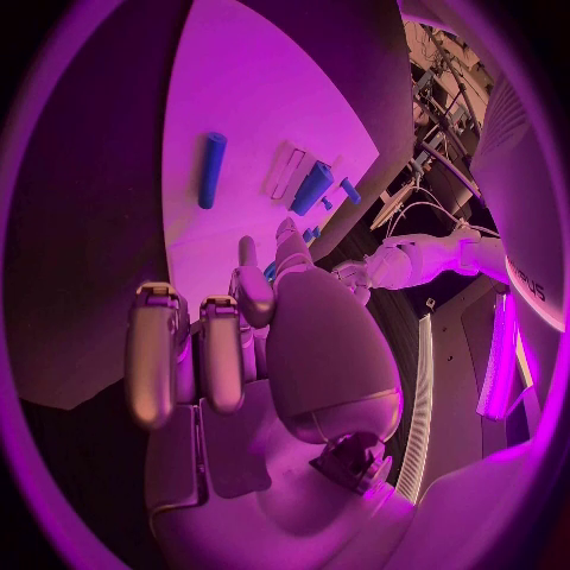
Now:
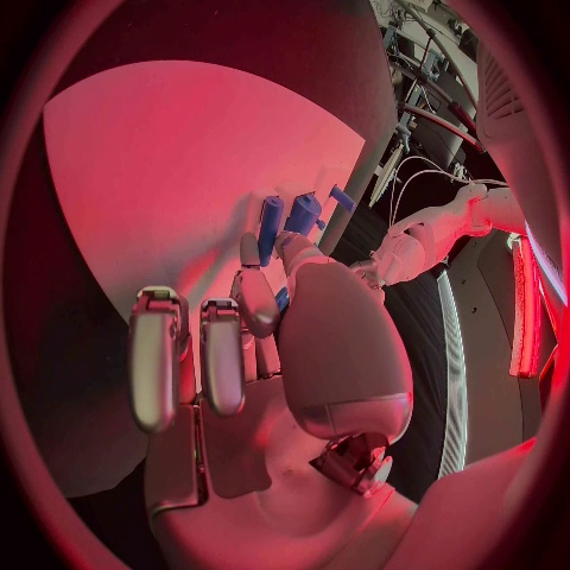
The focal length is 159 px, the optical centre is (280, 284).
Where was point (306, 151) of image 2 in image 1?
[332, 134]
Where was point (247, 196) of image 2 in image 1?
[282, 142]
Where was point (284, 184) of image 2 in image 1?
[309, 147]
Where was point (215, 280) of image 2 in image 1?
[237, 200]
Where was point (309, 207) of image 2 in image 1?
[326, 173]
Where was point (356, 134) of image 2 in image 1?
[373, 145]
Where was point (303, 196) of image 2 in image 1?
[322, 164]
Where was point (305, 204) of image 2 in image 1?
[323, 170]
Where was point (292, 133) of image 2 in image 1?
[325, 113]
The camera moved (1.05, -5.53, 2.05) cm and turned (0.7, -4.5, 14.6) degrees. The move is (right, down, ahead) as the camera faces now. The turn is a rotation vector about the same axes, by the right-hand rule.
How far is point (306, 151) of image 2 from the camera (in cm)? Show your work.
Same point in image 1: (332, 134)
Lens distortion: too large to triangulate
Depth ≈ 13.7 cm
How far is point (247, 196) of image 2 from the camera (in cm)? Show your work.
Same point in image 1: (282, 142)
Lens distortion: too large to triangulate
Depth ≈ 11.5 cm
